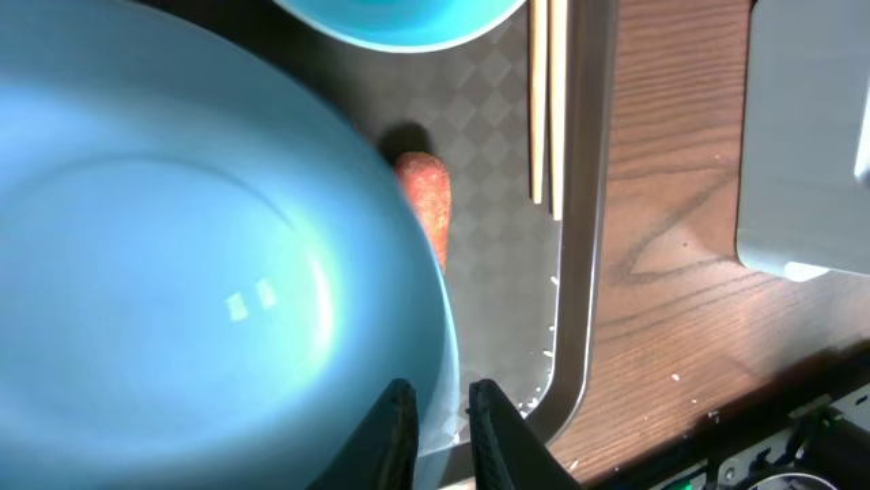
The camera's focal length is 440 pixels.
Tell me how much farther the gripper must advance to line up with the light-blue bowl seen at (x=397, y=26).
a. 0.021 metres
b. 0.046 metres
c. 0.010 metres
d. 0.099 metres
d
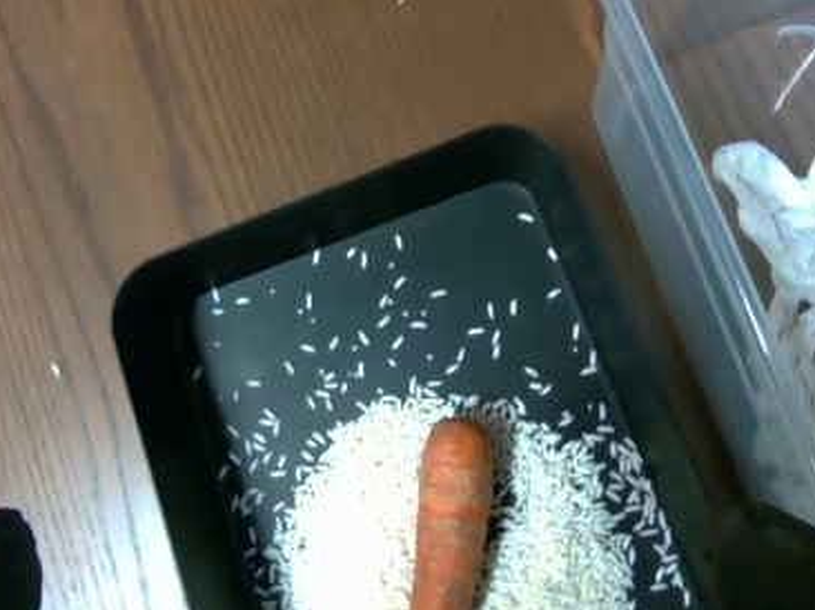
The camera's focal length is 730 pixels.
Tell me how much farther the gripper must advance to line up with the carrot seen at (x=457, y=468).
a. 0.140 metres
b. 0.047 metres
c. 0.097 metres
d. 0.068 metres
a
